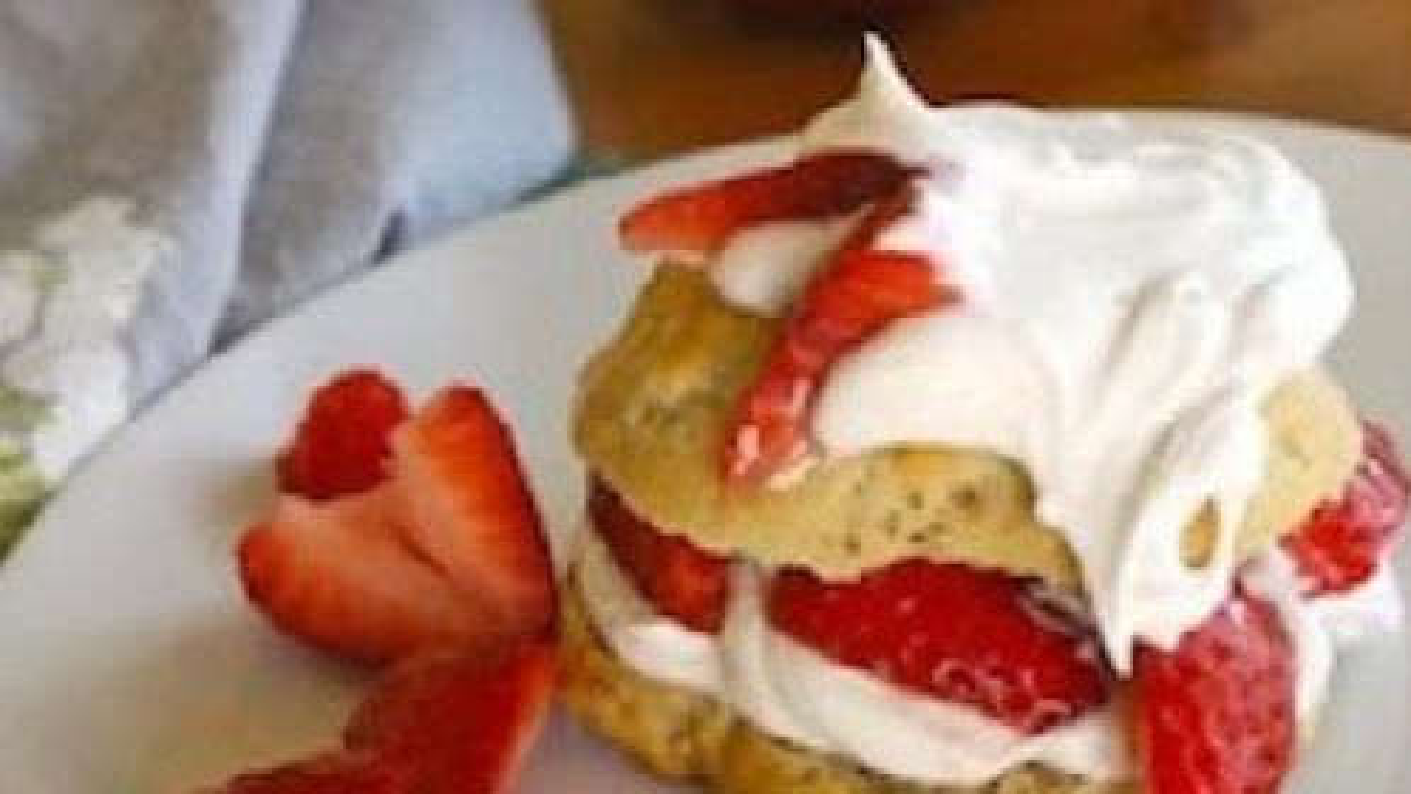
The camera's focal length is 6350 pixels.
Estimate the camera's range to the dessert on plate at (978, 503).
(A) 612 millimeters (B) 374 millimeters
A
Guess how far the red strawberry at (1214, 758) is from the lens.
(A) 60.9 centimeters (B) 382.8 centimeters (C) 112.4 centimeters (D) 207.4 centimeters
A
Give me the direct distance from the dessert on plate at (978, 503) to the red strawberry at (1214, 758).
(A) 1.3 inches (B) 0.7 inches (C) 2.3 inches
A
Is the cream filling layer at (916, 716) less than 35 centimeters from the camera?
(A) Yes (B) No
B
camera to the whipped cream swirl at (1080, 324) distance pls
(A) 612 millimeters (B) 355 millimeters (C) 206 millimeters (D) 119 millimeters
A
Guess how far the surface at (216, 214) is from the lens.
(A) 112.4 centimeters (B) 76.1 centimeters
B
